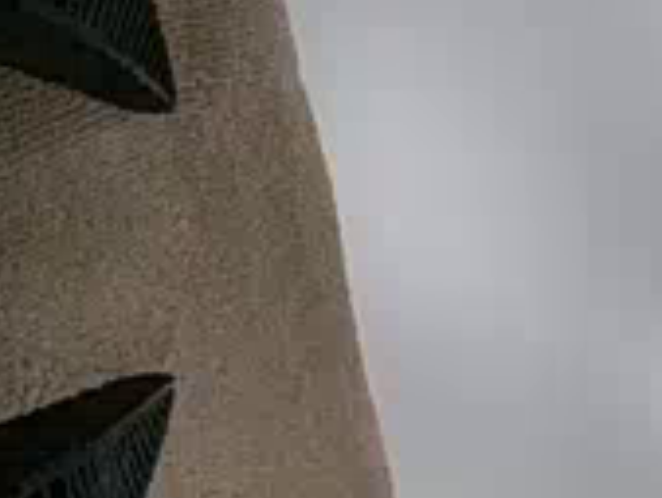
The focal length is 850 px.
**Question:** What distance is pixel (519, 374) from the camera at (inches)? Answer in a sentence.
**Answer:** Relative to the camera, pixel (519, 374) sits at a depth of 15.6 in.

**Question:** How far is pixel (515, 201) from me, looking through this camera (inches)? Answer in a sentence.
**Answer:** Pixel (515, 201) appears at a camera distance of 13.4 in.

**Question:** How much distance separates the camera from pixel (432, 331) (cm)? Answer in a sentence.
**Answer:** Looking through the camera, pixel (432, 331) is about 34.0 cm away.

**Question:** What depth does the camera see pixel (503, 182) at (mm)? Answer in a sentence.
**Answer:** From where the picture was taken, pixel (503, 182) is about 331 mm away.

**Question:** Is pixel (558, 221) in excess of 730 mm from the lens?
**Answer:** No

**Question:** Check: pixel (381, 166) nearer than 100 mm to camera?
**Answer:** No

